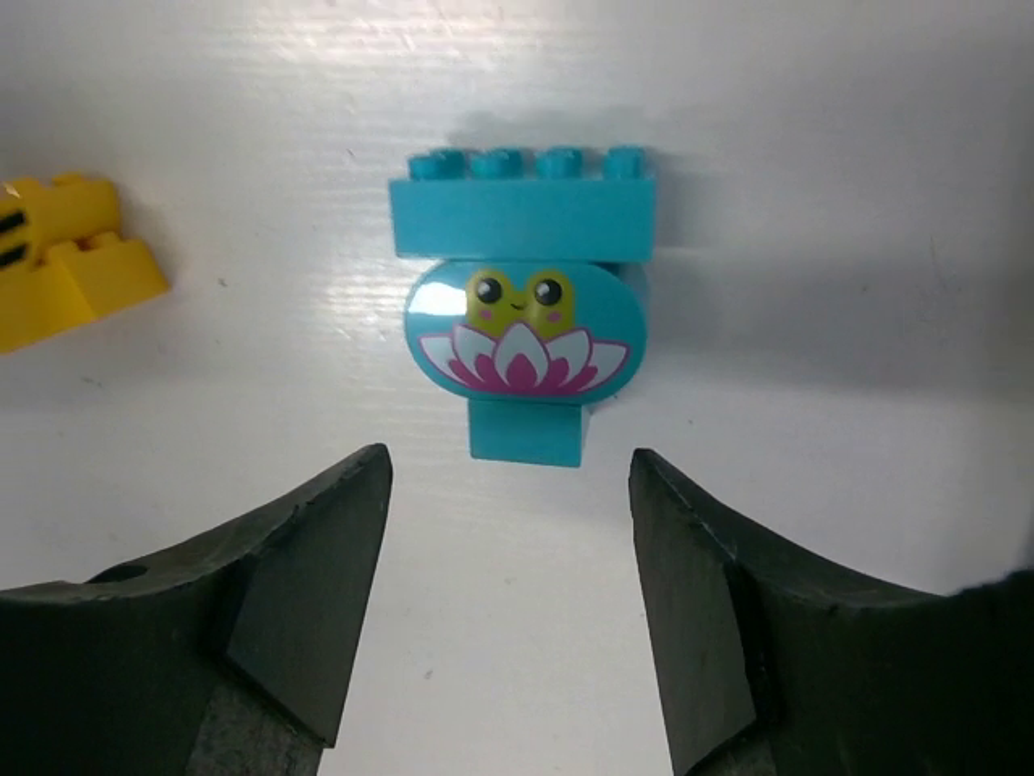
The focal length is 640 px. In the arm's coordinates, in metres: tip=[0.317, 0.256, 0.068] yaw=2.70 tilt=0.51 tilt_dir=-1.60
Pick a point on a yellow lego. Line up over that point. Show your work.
Yellow lego: at (70, 274)
Spot straight below the gripper: (534, 412)
Offset right in the picture ≈ -0.135 m
Offset up in the picture ≈ 0.033 m
Picture right, in the arm's axes = (cos(yaw), sin(yaw)) = (cos(2.70), sin(2.70)) = (-0.904, 0.427)
Picture up, in the arm's axes = (-sin(yaw), cos(yaw)) = (-0.427, -0.904)
Move = offset right × picture right + offset up × picture up = -0.135 × (-0.904, 0.427) + 0.033 × (-0.427, -0.904) = (0.108, -0.087) m
Goal = tip + move = (0.317, 0.256) + (0.108, -0.087) = (0.425, 0.169) m
Distance to move = √(0.108² + (-0.087)²) = 0.139 m
Lined up before moving (within 0.02 m)? 0.139 ≥ 0.02, so no
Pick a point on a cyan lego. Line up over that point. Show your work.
Cyan lego: at (493, 206)
Spot straight below the gripper: (534, 412)
Offset right in the picture ≈ -0.009 m
Offset up in the picture ≈ 0.054 m
Picture right, in the arm's axes = (cos(yaw), sin(yaw)) = (cos(2.70), sin(2.70)) = (-0.904, 0.427)
Picture up, in the arm's axes = (-sin(yaw), cos(yaw)) = (-0.427, -0.904)
Move = offset right × picture right + offset up × picture up = -0.009 × (-0.904, 0.427) + 0.054 × (-0.427, -0.904) = (-0.015, -0.053) m
Goal = tip + move = (0.317, 0.256) + (-0.015, -0.053) = (0.302, 0.203) m
Distance to move = √((-0.015)² + (-0.053)²) = 0.055 m
Lined up before moving (within 0.02 m)? 0.055 ≥ 0.02, so no
